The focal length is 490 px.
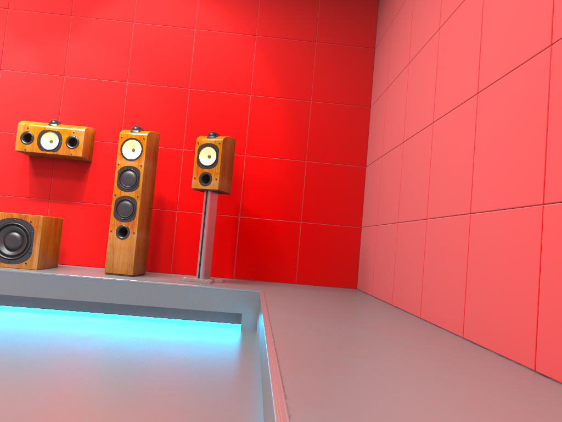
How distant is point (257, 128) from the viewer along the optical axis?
3974 mm

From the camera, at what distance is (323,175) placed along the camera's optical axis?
3.98 metres

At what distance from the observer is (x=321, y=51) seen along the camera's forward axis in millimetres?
4045

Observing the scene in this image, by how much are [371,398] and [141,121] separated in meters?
3.36

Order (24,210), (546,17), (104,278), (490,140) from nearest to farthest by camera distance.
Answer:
(546,17) < (490,140) < (104,278) < (24,210)

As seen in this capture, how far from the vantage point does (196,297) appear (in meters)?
3.09

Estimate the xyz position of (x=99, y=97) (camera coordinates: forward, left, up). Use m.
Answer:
(3.92, 1.46, 0.91)

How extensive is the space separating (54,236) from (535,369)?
10.2 ft

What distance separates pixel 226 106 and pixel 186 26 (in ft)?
2.43

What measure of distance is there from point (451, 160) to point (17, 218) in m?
2.73

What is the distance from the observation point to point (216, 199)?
11.5ft

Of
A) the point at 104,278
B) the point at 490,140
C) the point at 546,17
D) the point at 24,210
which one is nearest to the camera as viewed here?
the point at 546,17

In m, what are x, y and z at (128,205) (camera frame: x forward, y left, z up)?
(3.35, 1.05, 0.04)

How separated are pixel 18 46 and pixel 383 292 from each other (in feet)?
11.2

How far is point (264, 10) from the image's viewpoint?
13.2 feet

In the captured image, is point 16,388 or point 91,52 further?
point 91,52

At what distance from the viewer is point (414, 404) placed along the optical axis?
103 cm

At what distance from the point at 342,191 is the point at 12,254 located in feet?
8.00

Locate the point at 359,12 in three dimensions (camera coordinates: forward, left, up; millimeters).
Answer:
(4083, -661, 1660)

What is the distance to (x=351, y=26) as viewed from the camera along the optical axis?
407 centimetres

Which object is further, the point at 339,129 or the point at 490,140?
the point at 339,129

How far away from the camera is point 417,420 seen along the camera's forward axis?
3.06 ft

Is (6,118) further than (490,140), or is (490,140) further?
(6,118)
